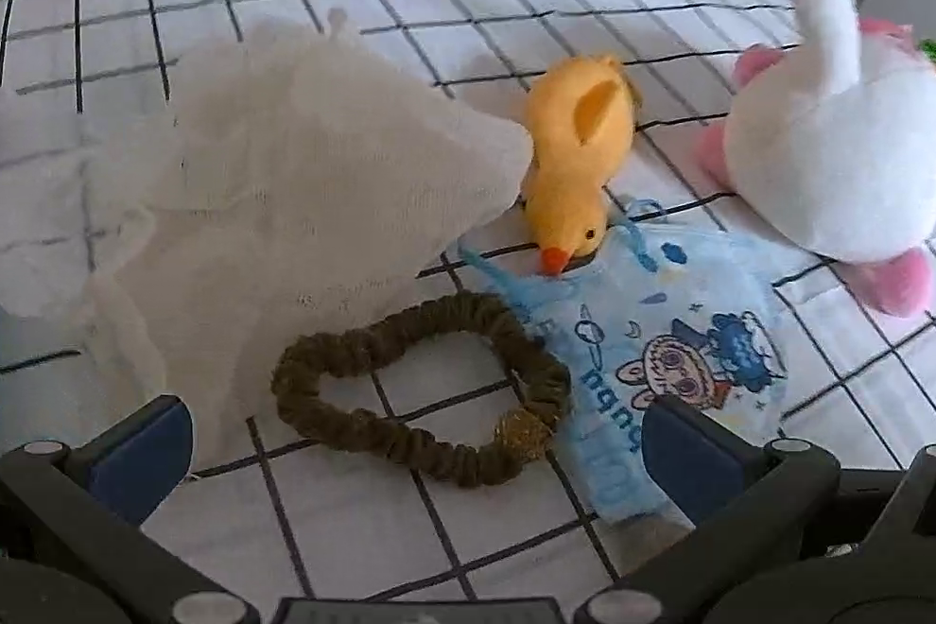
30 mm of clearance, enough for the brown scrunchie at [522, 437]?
no
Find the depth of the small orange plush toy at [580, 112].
266 mm
